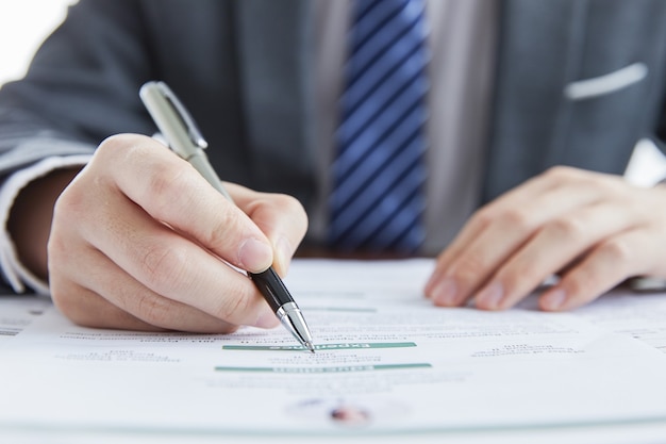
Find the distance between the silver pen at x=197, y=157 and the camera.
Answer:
15.6 inches.
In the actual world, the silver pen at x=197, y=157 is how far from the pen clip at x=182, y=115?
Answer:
1.0 inches.
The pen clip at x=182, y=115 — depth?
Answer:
16.1 inches.
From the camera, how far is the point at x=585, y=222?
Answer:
17.9 inches.
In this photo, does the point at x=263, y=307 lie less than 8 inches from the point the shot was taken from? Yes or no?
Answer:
No.
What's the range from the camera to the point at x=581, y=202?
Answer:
18.8 inches.
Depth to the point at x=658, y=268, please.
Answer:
18.5 inches.
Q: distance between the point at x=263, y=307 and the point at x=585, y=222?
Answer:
6.9 inches.
